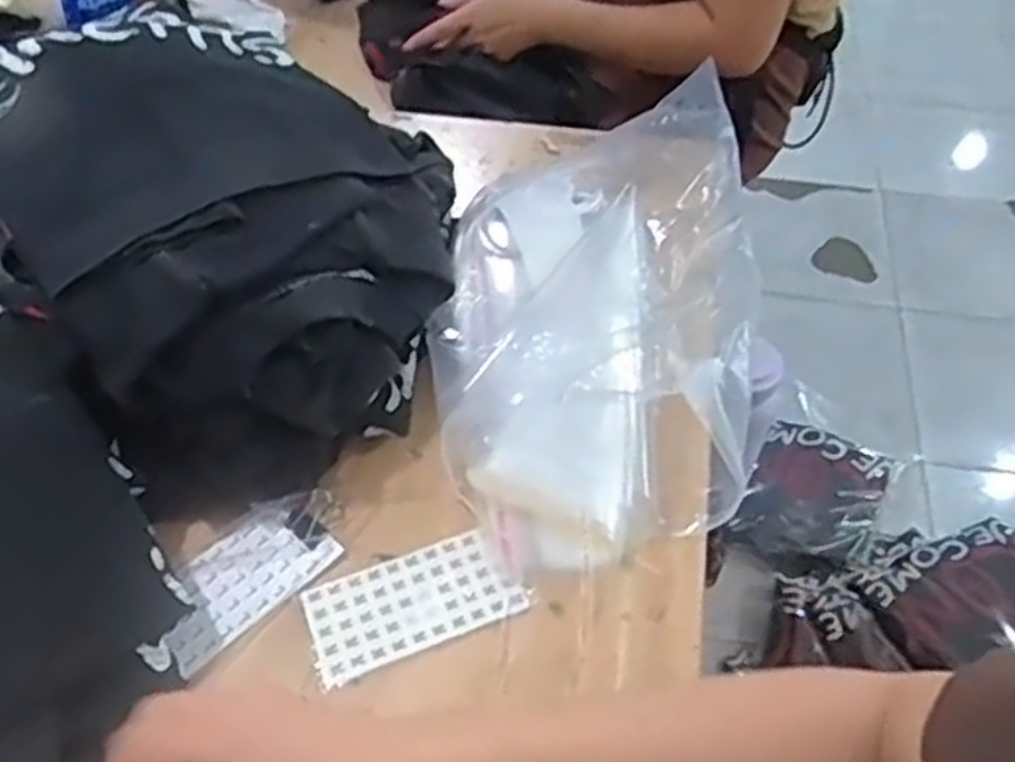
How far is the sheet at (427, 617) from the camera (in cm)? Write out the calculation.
Edges: (317, 675), (527, 589)
Physical span ≈ 14.9 cm
Apparent span = √((527 - 317)² + (675 - 589)²) = 227 px
Focal length ≈ 940 px
Depth = focal length · physical span / apparent span = 940 · 14.9 / 227 = 61.7 cm
